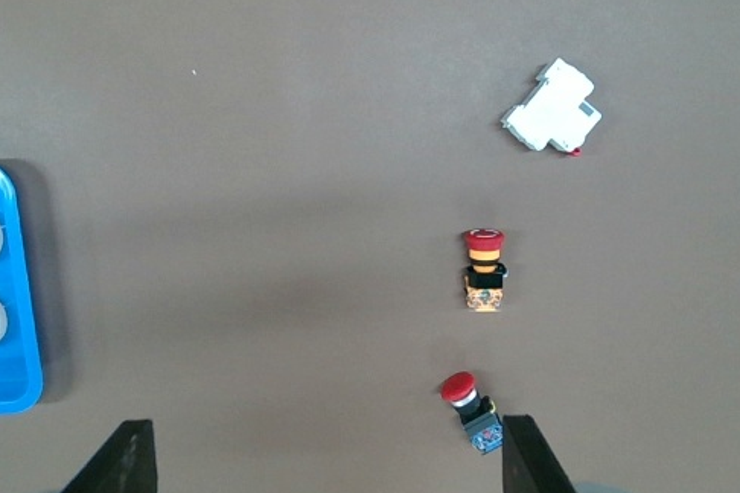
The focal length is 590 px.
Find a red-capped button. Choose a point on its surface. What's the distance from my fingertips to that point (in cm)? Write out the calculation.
Where the fingertips would meet: at (328, 428), depth ≈ 16.4 cm
Red-capped button: at (460, 385), depth ≈ 59.7 cm
Forward = object depth − fingertip depth = 59.7 − 16.4 = 43.3 cm
Right of the fingertips ≈ 10.5 cm
Down from the fingertips ≈ 11.5 cm
Distance = √(forward² + right² + down²) = √(43.3² + 10.5² + 11.5²) = 46.0 cm
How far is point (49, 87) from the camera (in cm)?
58.8
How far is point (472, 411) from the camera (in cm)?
59.6
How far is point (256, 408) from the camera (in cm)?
63.0
